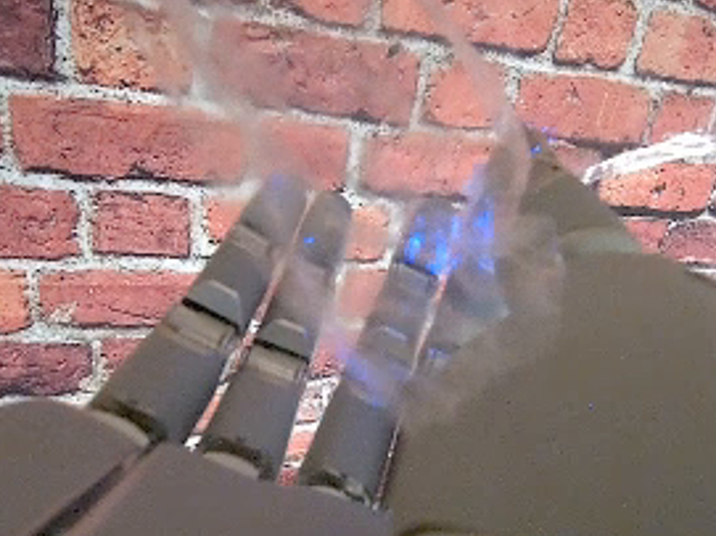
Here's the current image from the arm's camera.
A string stretched from the spot at <75, 91> to the spot at <146, 56> would measure 60 mm.
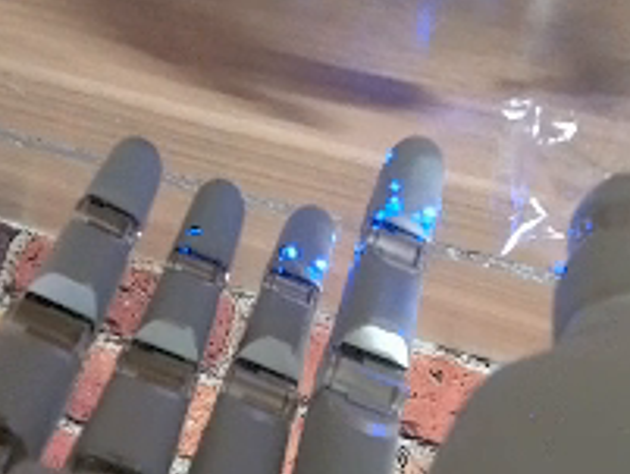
A string stretched from the spot at <277, 127> to the spot at <177, 23> would measure 51 mm.
